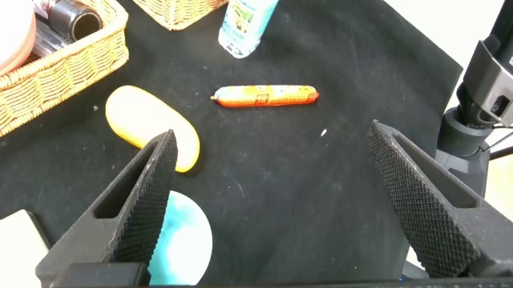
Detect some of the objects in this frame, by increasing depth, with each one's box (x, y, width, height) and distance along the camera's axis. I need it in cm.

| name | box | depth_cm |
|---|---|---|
| wicker basket | [0, 0, 128, 136] | 25.1 |
| yellow oblong object | [106, 86, 94, 87] | 27.5 |
| black cylindrical container | [33, 0, 69, 42] | 28.5 |
| orange sausage | [211, 86, 108, 21] | 35.7 |
| clear plastic bottle | [218, 0, 60, 58] | 36.1 |

